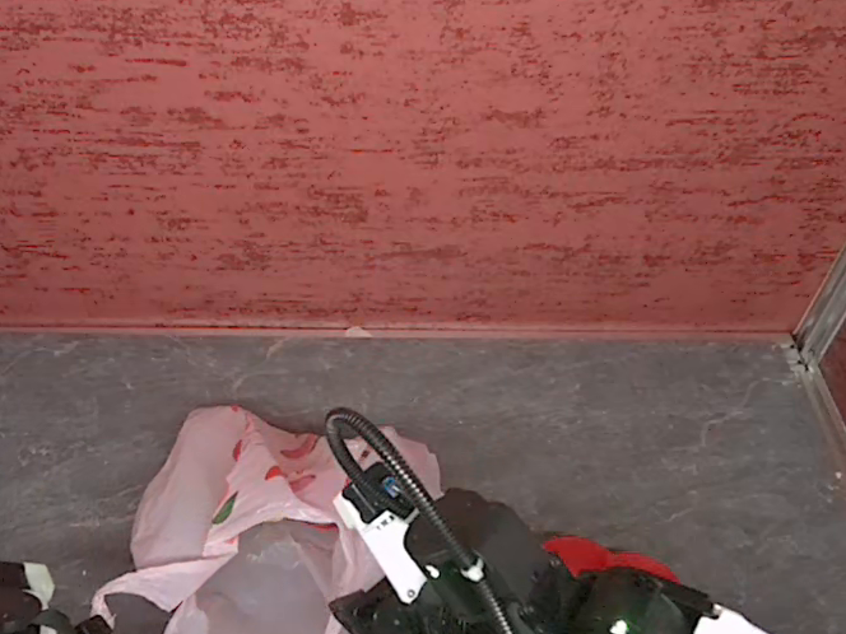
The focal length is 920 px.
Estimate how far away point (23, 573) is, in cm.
71.9
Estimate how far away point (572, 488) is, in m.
1.095
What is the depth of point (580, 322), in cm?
127.0
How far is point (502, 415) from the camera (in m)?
1.159
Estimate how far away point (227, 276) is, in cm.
120.0
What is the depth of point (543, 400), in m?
1.182
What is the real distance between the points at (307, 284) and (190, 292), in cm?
15.8
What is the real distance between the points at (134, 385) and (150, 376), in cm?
2.4
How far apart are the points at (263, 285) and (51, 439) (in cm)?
33.3
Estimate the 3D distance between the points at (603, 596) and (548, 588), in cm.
3.2
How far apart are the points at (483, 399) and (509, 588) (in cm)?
66.9
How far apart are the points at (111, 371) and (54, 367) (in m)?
0.077
